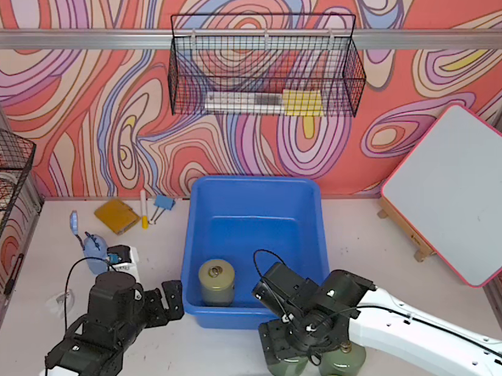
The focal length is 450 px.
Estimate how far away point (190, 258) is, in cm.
94.5
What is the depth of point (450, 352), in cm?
48.4
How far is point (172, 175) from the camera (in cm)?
120.6
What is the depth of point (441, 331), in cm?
49.2
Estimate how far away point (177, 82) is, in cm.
92.9
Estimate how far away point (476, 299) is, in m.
1.014
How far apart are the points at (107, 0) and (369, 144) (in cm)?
69.4
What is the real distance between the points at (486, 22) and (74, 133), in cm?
94.8
